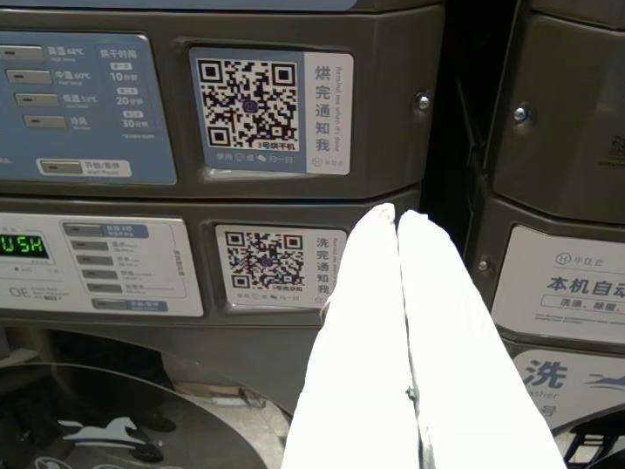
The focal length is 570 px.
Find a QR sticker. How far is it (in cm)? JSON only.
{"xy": [248, 87], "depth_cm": 35.4}
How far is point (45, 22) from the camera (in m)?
0.326
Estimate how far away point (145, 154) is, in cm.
38.3
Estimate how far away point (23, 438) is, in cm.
69.0
